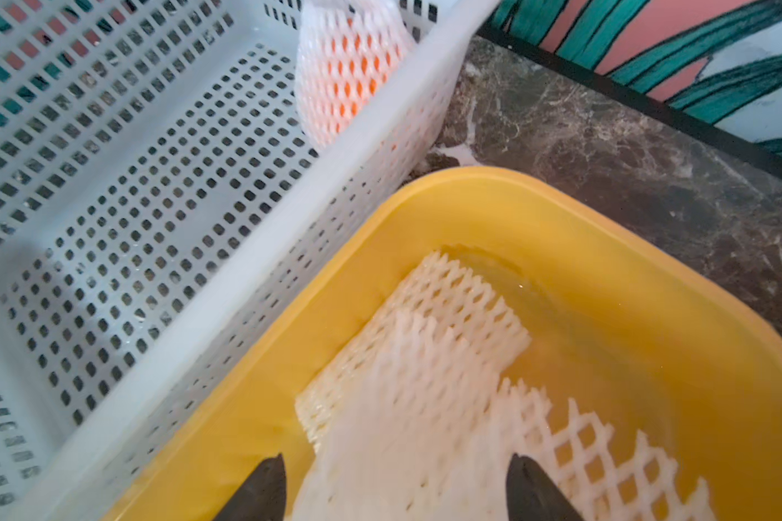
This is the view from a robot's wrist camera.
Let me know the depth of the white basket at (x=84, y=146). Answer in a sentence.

Seen from the camera, the white basket lies at a depth of 261 mm.

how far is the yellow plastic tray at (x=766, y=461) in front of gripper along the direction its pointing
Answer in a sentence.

The forward offset of the yellow plastic tray from the gripper's fingertips along the tool axis is 16 mm.

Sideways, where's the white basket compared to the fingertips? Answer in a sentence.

The left/right displacement of the white basket relative to the tool tip is 218 mm left.

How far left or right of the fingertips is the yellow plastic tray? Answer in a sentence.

Compared with the fingertips, the yellow plastic tray sits off to the side by 116 mm right.

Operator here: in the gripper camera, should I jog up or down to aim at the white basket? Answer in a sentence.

In the gripper's camera frame, the direction toward the white basket is up.

